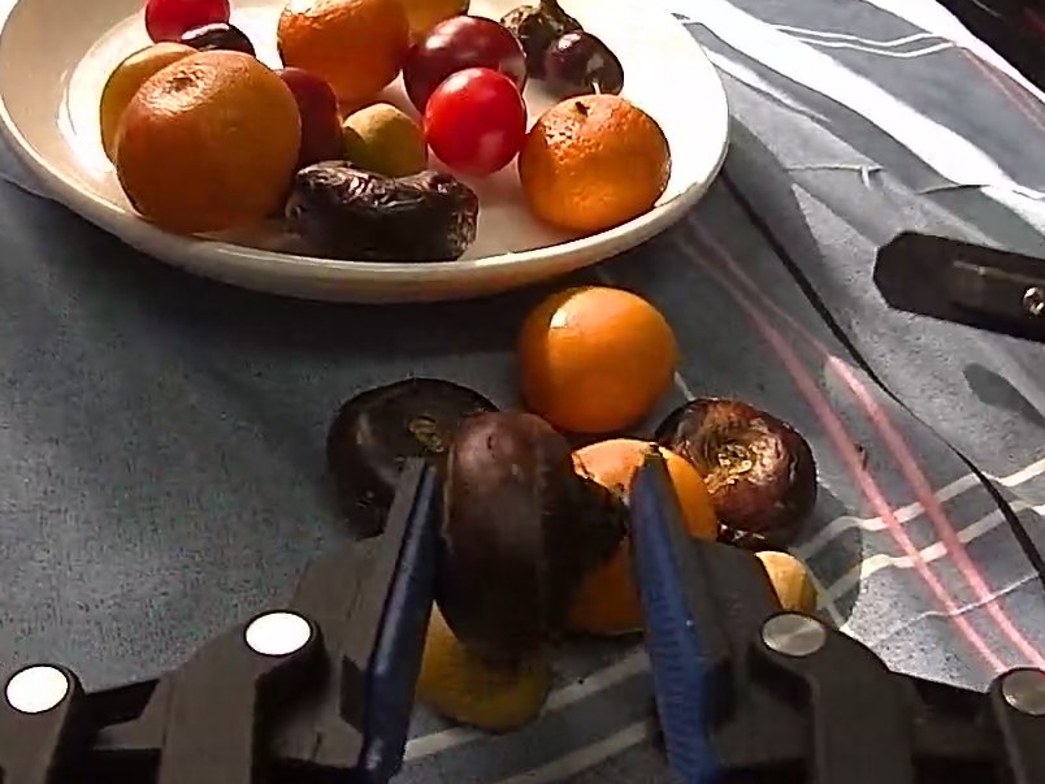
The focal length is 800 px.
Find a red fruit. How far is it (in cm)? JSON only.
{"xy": [478, 112], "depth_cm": 22.4}
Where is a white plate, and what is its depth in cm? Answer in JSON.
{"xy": [74, 18], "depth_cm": 24.5}
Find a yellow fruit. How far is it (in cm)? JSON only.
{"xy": [486, 698], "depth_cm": 13.1}
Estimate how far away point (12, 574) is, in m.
0.130
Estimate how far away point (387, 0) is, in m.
0.249
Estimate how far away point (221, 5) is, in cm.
25.6
